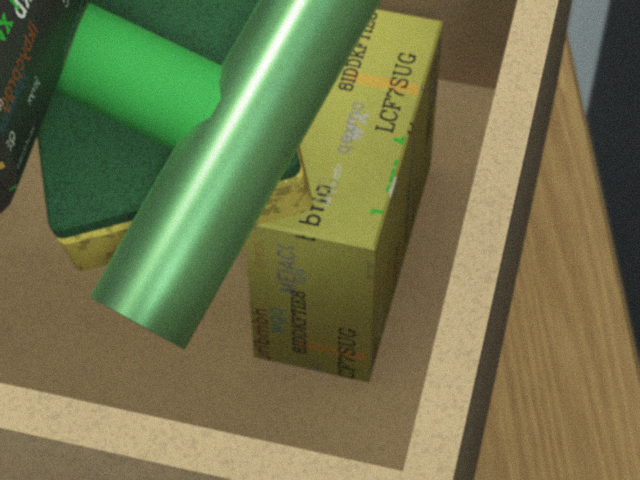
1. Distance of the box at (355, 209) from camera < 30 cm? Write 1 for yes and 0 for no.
0
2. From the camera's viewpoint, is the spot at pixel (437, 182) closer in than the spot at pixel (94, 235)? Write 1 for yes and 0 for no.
0
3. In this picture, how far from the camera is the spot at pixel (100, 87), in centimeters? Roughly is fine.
38 cm or so.
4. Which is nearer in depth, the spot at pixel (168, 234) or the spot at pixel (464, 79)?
The spot at pixel (168, 234) is nearer.
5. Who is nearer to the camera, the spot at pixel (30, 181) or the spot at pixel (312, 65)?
The spot at pixel (312, 65) is nearer the lens.
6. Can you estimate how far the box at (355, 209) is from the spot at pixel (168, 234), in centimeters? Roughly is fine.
About 7 cm apart.
